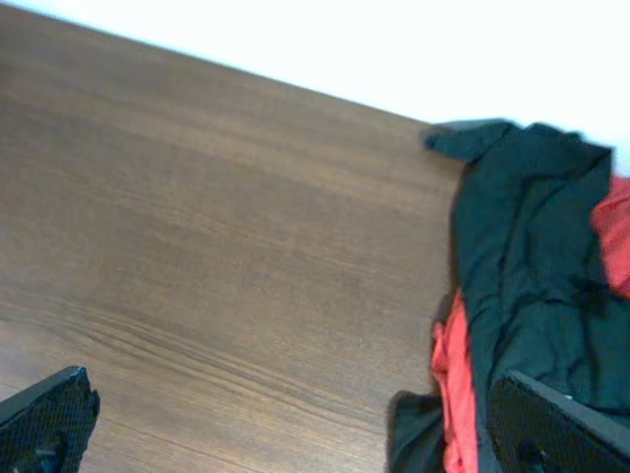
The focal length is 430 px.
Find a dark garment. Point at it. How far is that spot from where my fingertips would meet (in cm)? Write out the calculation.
Where the fingertips would meet: pixel (289, 392), depth ≈ 9.5 cm
Dark garment: pixel (418, 440), depth ≈ 44.9 cm
Ahead = object depth - fingertip depth = 44.9 - 9.5 = 35.4 cm
Right of the fingertips ≈ 13.6 cm
Down from the fingertips ≈ 18.3 cm
Distance = sqrt(ahead^2 + right^2 + down^2) = sqrt(35.4^2 + 13.6^2 + 18.3^2) = 42.1 cm
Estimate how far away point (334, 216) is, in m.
0.55
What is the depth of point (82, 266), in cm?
50.6
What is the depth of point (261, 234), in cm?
53.6
